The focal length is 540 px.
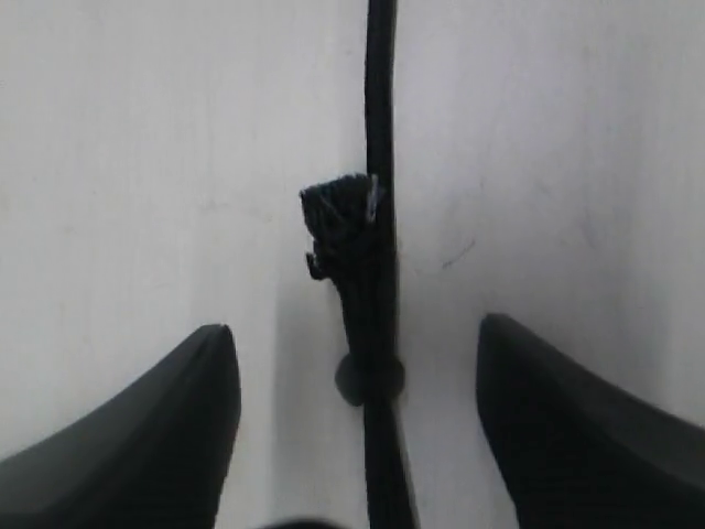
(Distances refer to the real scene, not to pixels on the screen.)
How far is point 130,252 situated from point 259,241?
0.05 meters

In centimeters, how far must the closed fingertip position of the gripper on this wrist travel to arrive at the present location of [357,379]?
3.8

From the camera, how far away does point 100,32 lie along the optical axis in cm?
18.0

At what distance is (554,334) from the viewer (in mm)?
149

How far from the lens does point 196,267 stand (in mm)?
175

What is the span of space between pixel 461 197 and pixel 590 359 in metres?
0.06

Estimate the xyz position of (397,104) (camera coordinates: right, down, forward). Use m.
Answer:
(0.013, -0.039, 0.156)

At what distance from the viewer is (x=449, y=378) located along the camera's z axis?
6.18 inches

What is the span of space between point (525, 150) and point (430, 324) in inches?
2.19

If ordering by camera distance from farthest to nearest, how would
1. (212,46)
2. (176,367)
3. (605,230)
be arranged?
(212,46)
(605,230)
(176,367)

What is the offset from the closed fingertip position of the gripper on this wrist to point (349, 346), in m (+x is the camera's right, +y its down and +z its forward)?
(-0.002, -0.001, 0.038)

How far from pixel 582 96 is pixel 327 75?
2.80 inches

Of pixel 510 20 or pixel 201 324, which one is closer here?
pixel 510 20

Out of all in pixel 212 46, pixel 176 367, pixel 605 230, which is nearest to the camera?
pixel 176 367

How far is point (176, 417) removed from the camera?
86 millimetres

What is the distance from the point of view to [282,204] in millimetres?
167

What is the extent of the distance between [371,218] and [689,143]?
8.3 cm

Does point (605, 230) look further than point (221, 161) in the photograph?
No

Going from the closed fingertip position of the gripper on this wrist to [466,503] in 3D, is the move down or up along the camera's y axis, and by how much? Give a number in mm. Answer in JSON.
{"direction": "down", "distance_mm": 44}

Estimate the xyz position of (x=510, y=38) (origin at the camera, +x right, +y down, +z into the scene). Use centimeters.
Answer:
(4.3, -5.5, 14.8)

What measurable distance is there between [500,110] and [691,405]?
0.302 feet

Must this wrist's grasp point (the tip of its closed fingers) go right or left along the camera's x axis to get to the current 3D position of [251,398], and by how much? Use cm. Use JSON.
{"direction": "left", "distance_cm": 3.3}

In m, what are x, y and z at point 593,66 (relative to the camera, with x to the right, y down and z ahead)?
(0.064, -0.045, 0.144)

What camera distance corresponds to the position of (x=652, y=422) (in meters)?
0.07

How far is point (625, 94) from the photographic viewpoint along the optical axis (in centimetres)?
14.2

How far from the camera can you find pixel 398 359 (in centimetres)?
16.0
